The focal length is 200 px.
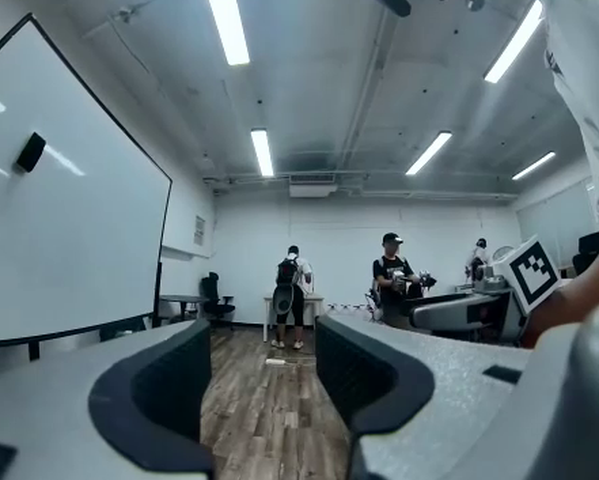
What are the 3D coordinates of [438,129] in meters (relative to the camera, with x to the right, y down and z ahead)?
(2.886, -2.117, 3.541)

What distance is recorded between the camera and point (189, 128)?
2470 millimetres

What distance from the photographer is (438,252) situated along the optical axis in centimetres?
472.9

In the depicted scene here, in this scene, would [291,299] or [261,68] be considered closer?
[261,68]

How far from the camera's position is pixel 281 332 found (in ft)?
10.37

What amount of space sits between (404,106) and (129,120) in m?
4.12

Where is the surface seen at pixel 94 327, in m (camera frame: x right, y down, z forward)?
(-0.795, 0.381, 0.553)

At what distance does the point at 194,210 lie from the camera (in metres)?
3.66

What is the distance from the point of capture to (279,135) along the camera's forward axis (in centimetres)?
334.0

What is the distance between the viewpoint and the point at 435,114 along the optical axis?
3151 mm

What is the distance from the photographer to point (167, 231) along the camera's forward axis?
273.9 cm

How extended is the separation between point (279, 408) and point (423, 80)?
4407 millimetres

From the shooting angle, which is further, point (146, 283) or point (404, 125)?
point (404, 125)

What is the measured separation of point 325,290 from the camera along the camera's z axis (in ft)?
14.77

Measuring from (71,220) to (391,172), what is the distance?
4.68 m

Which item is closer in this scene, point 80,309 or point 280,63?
point 80,309

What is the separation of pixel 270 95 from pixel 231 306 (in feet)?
13.07

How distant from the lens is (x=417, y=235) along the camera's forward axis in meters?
4.79

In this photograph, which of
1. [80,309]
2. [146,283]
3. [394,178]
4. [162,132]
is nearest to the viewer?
[80,309]

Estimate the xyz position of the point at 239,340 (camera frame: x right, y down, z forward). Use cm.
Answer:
(-97.5, 176.0, 329.4)

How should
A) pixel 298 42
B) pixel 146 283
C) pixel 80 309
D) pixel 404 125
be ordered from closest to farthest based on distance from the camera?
pixel 80 309 → pixel 146 283 → pixel 298 42 → pixel 404 125

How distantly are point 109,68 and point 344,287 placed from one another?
209.75 inches

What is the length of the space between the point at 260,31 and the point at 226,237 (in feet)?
13.21
